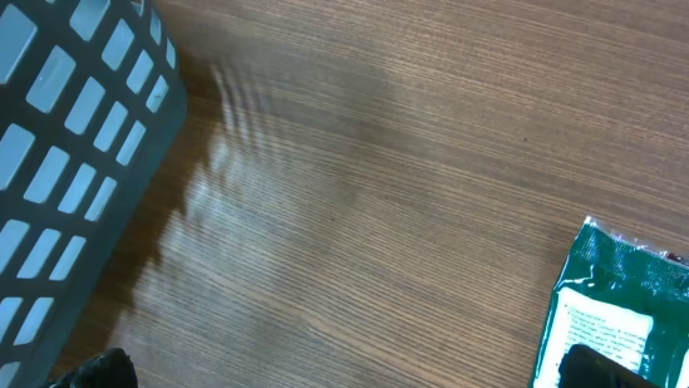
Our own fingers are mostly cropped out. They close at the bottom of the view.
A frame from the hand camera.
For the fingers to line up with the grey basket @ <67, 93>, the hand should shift 5.0 in to the left.
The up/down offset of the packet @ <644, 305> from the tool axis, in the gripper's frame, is 2.8 in down.
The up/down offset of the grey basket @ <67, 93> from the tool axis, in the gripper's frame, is 1.8 in up.
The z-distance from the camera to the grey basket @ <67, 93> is 7.1 in.
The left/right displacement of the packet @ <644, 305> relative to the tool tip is 6.8 in to the right.
